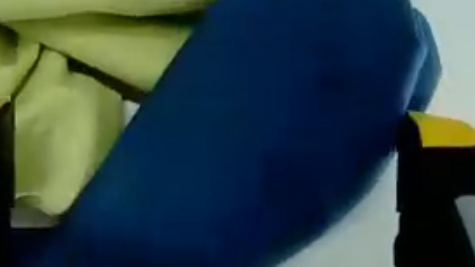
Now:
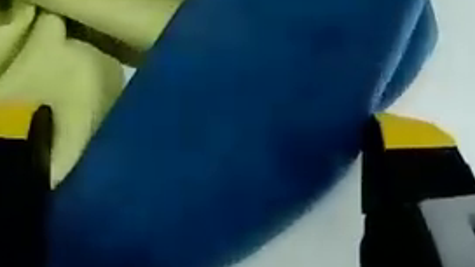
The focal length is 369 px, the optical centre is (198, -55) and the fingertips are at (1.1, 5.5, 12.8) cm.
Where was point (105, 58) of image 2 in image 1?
[108, 94]
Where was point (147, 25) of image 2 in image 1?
[150, 66]
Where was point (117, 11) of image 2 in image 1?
[121, 51]
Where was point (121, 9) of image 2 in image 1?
[124, 49]
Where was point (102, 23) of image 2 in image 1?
[105, 63]
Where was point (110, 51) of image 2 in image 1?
[114, 87]
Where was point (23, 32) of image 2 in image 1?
[27, 71]
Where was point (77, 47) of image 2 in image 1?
[80, 85]
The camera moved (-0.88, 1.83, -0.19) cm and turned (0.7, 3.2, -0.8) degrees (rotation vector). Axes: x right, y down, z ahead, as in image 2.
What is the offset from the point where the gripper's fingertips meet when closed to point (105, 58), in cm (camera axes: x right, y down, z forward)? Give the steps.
In image 1: (108, 94)
Lens distortion: too large to triangulate
Depth by eye ≈ 14.2 cm
Right of the camera ≈ -3.8 cm
Down from the camera ≈ 4.6 cm
Offset = (right, down, depth) - fingertips = (-3.8, 4.6, 14.2) - (1.1, 5.5, 12.8) = (-4.9, -0.9, 1.4) cm
Is that point where the fingertips would close? maybe
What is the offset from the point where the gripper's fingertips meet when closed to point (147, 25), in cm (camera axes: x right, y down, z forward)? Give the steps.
In image 1: (150, 66)
Lens distortion: too large to triangulate
Depth by eye ≈ 14.2 cm
Right of the camera = (x - centre x) × depth / focal length = (147 - 198) × 14.2 / 369 = -2.0 cm
Down from the camera = (y - centre y) × depth / focal length = (25 - (-55)) × 14.2 / 369 = 3.1 cm
Offset = (right, down, depth) - fingertips = (-2.0, 3.1, 14.2) - (1.1, 5.5, 12.8) = (-3.1, -2.4, 1.4) cm
Is that point where the fingertips would close? no
